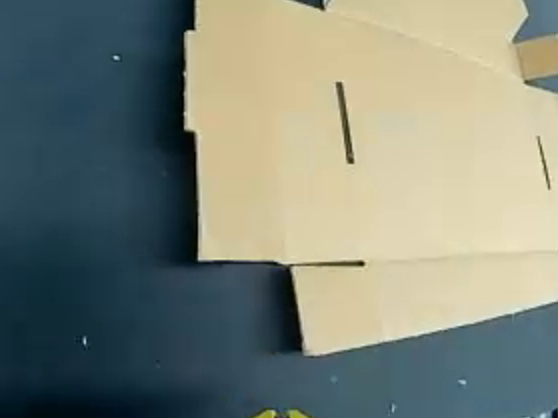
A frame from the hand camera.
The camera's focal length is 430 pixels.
Of the spot at (465, 237) and the spot at (7, 173), which one is farther from the camera?
The spot at (465, 237)
How far off is the spot at (501, 371) from whoever took this picture (cm)?
About 22.1cm
Need depth of the spot at (121, 269) from the camera. (in cm)
About 14.5cm
How far from the camera would you say the spot at (369, 389) is (cm)?
About 17.8cm
Could you tell me how far apart the spot at (465, 237) and the spot at (121, 269) really are (cm)?
About 17.9cm
Work out how far the spot at (283, 189) is from the camera's viewpoint. (in cm)
About 17.8cm
From this vantage point, how far off is the spot at (351, 171) (cm)?
About 19.6cm
